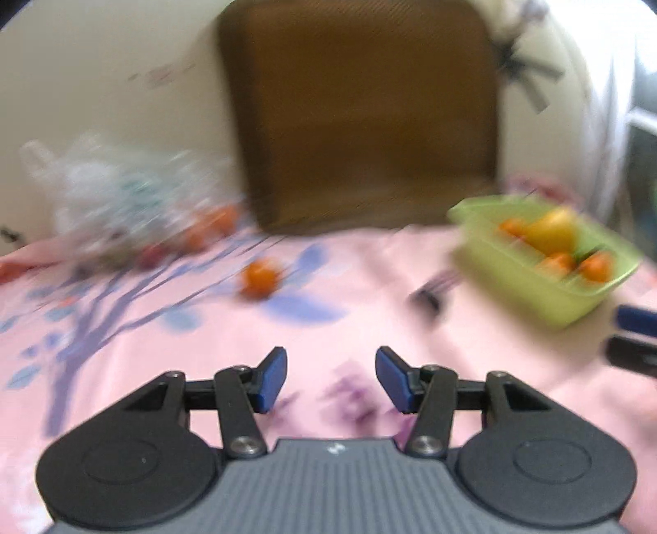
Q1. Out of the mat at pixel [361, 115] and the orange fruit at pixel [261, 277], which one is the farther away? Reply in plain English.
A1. It's the mat.

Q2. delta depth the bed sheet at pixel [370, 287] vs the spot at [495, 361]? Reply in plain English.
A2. Roughly 72 millimeters farther from the camera.

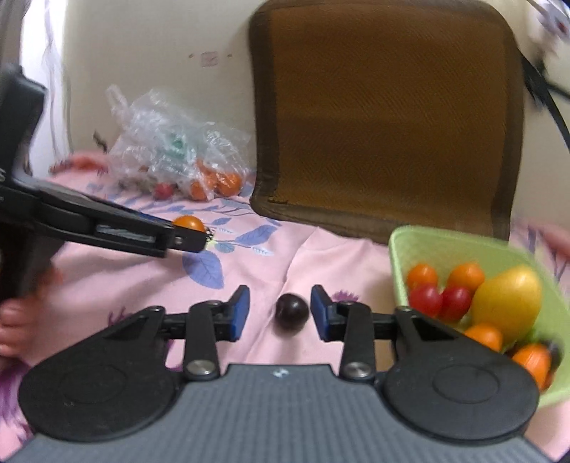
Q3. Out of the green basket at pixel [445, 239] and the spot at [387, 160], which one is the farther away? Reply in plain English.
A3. It's the spot at [387, 160].

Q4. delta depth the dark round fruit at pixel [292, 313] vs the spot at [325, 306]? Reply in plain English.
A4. Roughly 67 millimeters farther from the camera.

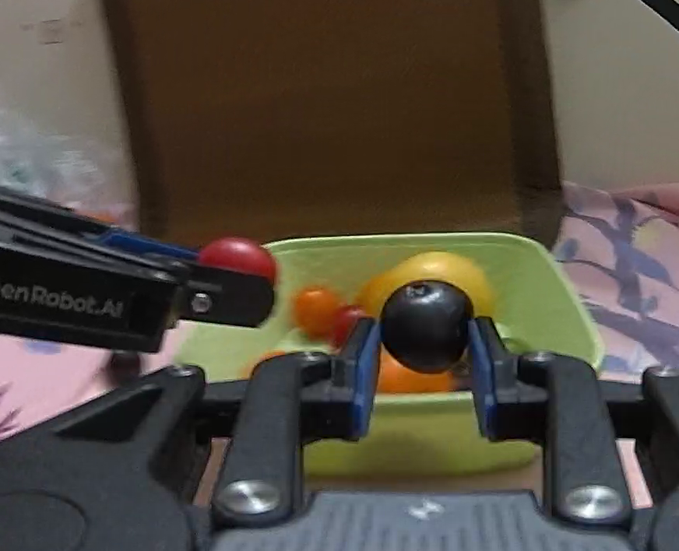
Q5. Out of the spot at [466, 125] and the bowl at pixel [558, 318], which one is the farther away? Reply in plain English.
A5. It's the spot at [466, 125].

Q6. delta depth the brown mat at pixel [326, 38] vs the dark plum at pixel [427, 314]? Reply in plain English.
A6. Roughly 293 millimeters farther from the camera.

